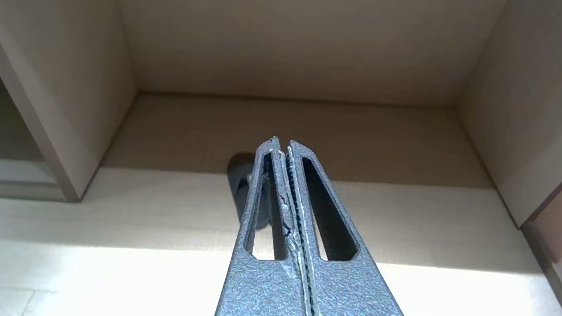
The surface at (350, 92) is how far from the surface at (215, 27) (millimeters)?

520 mm

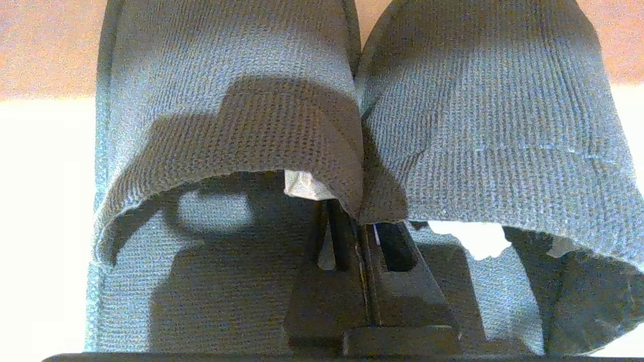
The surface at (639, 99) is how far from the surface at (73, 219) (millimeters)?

322 mm

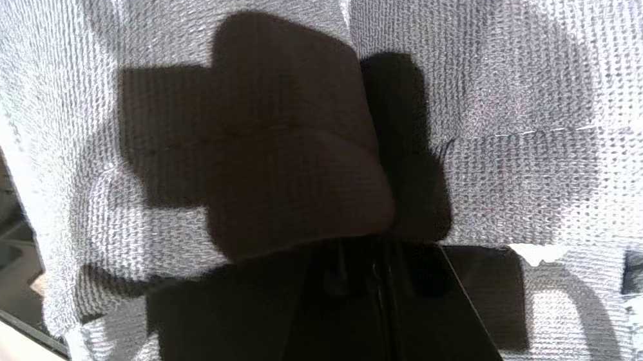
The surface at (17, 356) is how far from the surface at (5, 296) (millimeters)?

39 mm

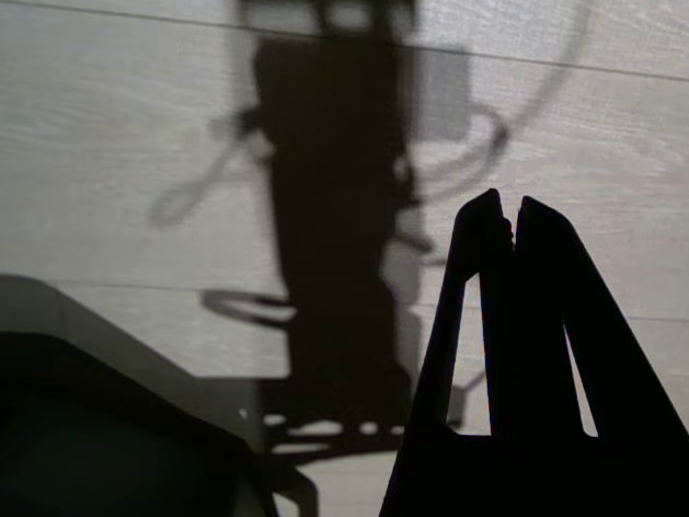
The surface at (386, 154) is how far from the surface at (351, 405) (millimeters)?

236 mm

